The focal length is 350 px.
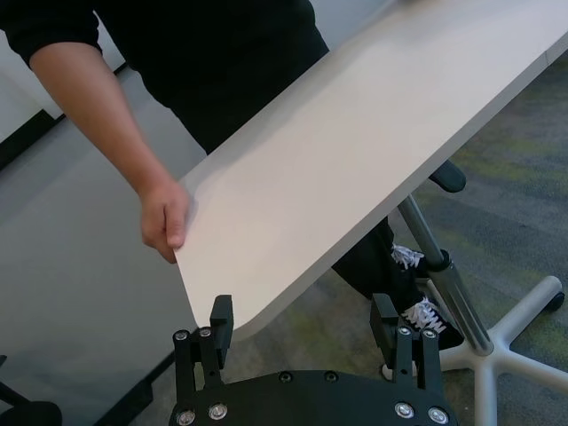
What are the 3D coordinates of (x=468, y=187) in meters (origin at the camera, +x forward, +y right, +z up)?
(1.288, 0.700, 0.108)

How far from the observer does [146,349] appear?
1523 millimetres

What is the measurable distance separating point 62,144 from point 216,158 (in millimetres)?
827

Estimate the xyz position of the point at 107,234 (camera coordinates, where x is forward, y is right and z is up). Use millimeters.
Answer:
(1289, -640, -67)

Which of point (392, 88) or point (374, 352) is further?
point (374, 352)

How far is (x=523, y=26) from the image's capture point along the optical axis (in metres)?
0.335

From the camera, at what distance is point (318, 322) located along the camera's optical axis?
1.262 metres

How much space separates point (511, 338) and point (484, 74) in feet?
2.385

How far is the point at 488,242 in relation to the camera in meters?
1.091

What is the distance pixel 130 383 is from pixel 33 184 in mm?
964

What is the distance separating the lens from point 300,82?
60.9 cm

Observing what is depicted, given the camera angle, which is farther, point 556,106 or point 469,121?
point 556,106

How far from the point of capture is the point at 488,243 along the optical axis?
3.571 feet

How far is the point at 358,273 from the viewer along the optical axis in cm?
95.8

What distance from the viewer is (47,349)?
52.60 inches

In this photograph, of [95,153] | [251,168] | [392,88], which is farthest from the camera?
[95,153]

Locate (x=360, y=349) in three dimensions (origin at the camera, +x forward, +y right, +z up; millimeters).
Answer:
(1092, 254, -417)

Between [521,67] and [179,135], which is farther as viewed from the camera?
[179,135]

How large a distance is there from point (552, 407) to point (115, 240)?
4.488ft

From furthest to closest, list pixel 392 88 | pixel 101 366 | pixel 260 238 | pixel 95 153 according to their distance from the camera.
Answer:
pixel 101 366 > pixel 95 153 > pixel 392 88 > pixel 260 238

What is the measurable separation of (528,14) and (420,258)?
86.9cm

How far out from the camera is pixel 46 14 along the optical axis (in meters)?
0.477

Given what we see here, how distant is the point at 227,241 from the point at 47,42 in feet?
1.304
